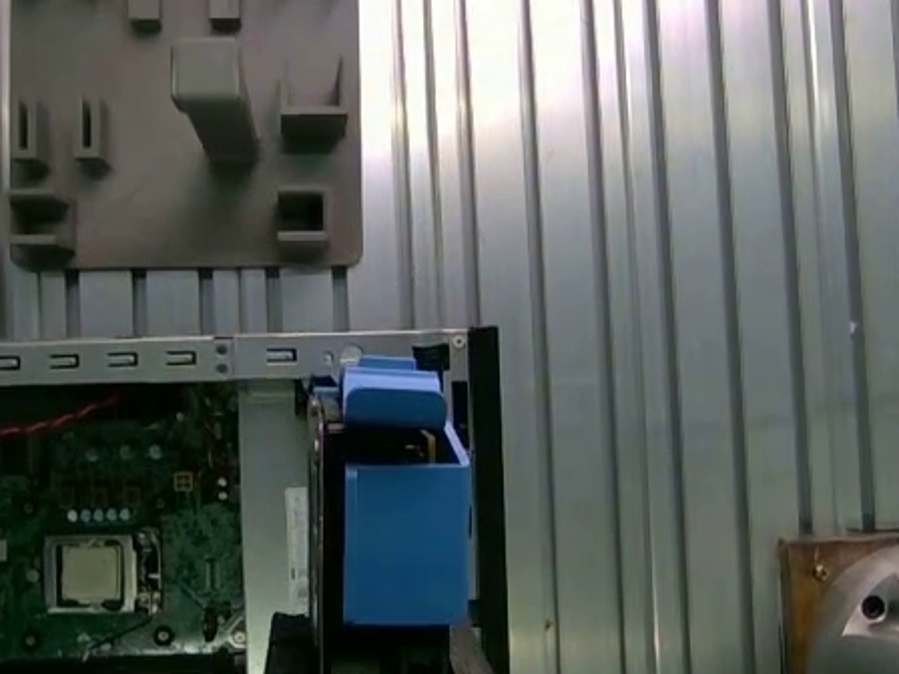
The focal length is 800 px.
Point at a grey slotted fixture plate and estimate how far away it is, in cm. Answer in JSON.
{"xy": [213, 87], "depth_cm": 33.1}
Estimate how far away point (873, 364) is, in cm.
48.4
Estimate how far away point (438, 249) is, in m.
0.478
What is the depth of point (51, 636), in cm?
44.3
